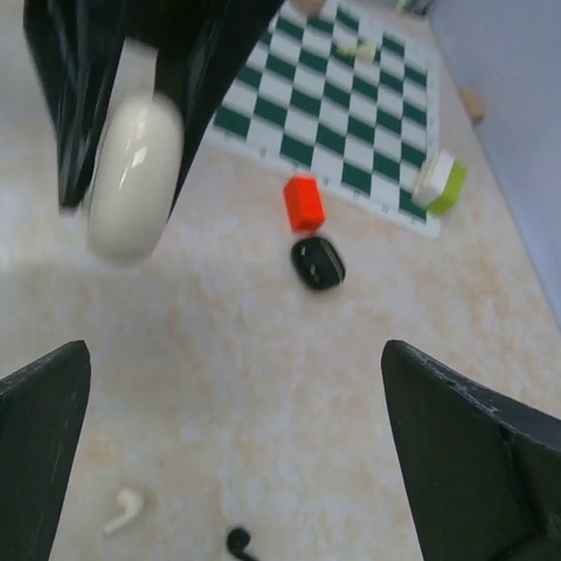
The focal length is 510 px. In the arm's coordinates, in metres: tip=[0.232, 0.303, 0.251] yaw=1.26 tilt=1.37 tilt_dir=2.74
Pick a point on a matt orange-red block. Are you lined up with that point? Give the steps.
Matt orange-red block: pixel (303, 199)
Going straight down, the gripper lands at: (101, 462)
Gap right in the picture ≈ 0.149 m
Gap up in the picture ≈ 0.240 m
Picture right, in the arm's axes = (cos(yaw), sin(yaw)) = (cos(1.26), sin(1.26)) = (0.306, 0.952)
Picture up, in the arm's axes = (-sin(yaw), cos(yaw)) = (-0.952, 0.306)
Move = gap right · picture right + gap up · picture up = 0.149 · (0.306, 0.952) + 0.240 · (-0.952, 0.306) = (-0.183, 0.215) m
Target = tip + move = (0.232, 0.303) + (-0.183, 0.215) = (0.049, 0.518) m
Length of the move = √((-0.183)² + 0.215²) = 0.282 m
Lined up (within 0.02 m)? 0.282 ≥ 0.02, so no
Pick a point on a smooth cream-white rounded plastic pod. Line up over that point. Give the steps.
Smooth cream-white rounded plastic pod: pixel (138, 166)
Going straight down, the gripper lands at: (101, 462)
Gap right in the picture ≈ -0.037 m, ignoring height (the point only appears right of the landing spot because of the viewpoint)
Gap up in the picture ≈ 0.047 m
Picture right, in the arm's axes = (cos(yaw), sin(yaw)) = (cos(1.26), sin(1.26)) = (0.306, 0.952)
Picture up, in the arm's axes = (-sin(yaw), cos(yaw)) = (-0.952, 0.306)
Move = gap right · picture right + gap up · picture up = -0.037 · (0.306, 0.952) + 0.047 · (-0.952, 0.306) = (-0.056, -0.021) m
Target = tip + move = (0.232, 0.303) + (-0.056, -0.021) = (0.176, 0.282) m
Length of the move = √((-0.056)² + (-0.021)²) = 0.060 m
Lined up to begin with (within 0.02 m)? 0.060 ≥ 0.02, so no
